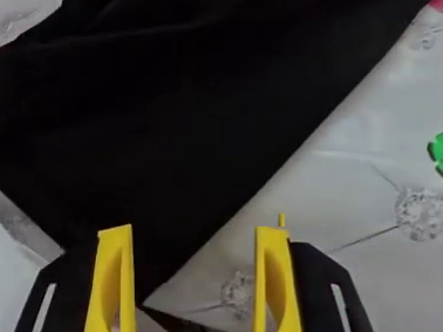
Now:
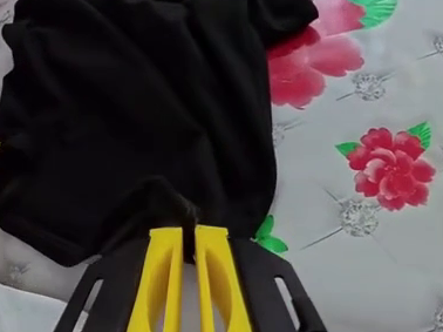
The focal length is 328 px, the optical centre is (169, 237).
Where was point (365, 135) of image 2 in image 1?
out of view
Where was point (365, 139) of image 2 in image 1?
out of view
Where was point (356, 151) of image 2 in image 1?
out of view
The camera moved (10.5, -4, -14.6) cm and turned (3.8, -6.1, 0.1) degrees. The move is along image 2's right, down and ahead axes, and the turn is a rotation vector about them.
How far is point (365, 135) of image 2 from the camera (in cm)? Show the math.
Same point in image 1: out of view, so can't triangulate
Estimated depth ≈ 27.5 cm
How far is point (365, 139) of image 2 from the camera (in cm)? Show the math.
Same point in image 1: out of view, so can't triangulate
Estimated depth ≈ 27.5 cm
